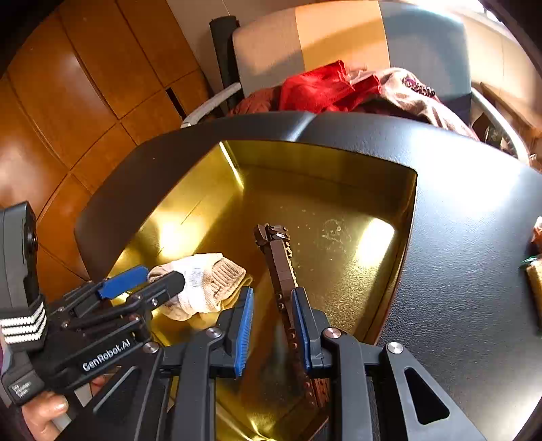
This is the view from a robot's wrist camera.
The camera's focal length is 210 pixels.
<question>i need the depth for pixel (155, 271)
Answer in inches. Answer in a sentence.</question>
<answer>It's 7.0 inches away.</answer>
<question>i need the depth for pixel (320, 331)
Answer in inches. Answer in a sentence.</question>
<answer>It's 3.2 inches away.</answer>
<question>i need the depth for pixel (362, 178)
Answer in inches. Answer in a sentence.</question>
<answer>It's 8.3 inches away.</answer>
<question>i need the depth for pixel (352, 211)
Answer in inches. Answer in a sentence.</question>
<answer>It's 8.4 inches away.</answer>
